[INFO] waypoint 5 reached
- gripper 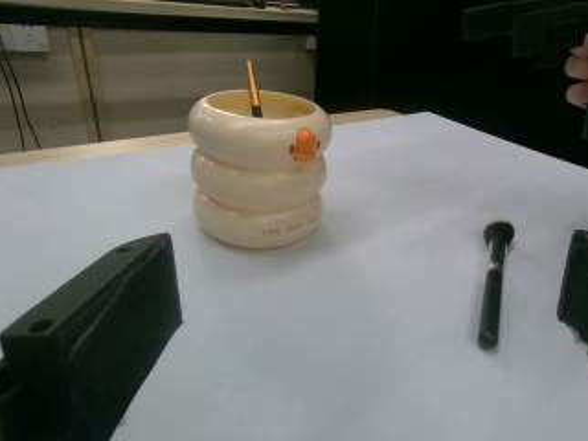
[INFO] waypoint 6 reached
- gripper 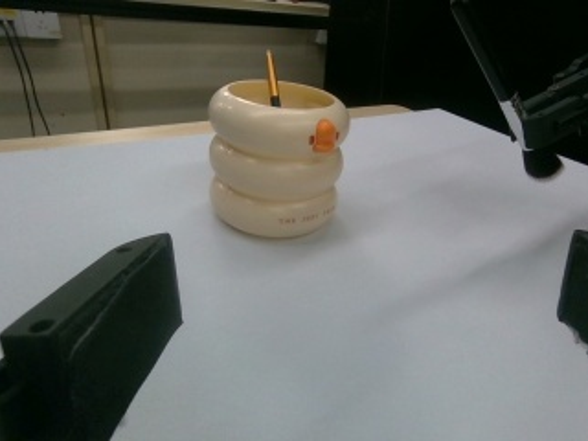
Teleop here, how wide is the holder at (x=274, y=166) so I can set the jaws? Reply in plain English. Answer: Just about 3.8 in.
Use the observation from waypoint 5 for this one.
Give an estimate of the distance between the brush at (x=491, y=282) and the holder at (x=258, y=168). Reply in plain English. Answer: Approximately 7.1 in.
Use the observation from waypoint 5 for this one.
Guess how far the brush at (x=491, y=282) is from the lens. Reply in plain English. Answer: I'd say 11.1 in.
